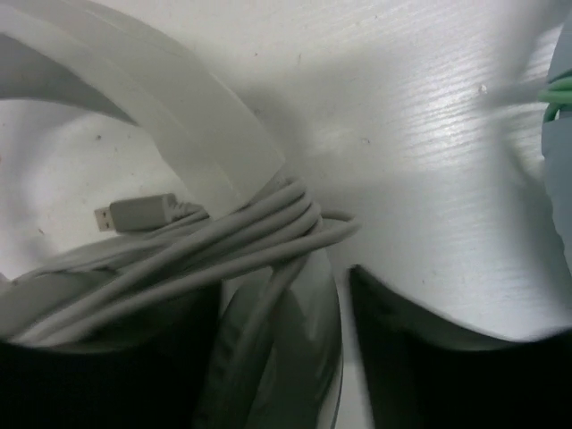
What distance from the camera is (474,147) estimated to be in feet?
0.48

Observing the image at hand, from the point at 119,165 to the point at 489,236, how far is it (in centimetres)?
18.2

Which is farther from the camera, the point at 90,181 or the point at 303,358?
the point at 90,181

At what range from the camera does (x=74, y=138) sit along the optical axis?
0.601ft

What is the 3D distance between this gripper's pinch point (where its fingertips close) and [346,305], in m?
0.04

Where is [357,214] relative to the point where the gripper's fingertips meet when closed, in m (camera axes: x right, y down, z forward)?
(0.033, -0.024, 0.014)

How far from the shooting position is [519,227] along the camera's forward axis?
14.9cm

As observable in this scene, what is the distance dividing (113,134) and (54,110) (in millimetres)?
36

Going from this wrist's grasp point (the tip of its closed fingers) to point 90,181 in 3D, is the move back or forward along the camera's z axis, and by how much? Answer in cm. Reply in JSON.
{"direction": "forward", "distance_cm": 3.9}

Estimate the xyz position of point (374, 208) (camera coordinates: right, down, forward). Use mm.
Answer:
(38, -4, 160)

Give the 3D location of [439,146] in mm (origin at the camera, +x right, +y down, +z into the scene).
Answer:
(63, -30, 148)

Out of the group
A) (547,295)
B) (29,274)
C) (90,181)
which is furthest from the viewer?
(29,274)

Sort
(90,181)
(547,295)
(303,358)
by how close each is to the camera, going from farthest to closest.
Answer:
(90,181), (547,295), (303,358)

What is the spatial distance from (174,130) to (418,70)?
9.9 cm

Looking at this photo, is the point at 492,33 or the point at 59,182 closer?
the point at 492,33

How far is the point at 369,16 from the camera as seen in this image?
0.14 m

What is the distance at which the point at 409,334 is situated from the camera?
0.07 meters

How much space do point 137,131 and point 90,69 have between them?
2.12 inches

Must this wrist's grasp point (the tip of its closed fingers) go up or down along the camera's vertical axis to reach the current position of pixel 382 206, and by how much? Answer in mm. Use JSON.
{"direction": "up", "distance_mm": 28}

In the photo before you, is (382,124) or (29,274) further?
(29,274)

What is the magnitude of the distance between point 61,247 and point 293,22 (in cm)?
17.7

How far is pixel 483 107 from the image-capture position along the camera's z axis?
5.54 inches

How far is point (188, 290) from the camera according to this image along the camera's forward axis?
110 millimetres

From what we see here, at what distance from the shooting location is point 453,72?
0.459 feet

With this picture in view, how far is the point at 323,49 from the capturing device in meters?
0.15

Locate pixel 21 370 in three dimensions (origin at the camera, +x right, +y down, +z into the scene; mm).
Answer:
(-31, 18, 41)

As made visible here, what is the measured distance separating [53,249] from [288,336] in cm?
16.0
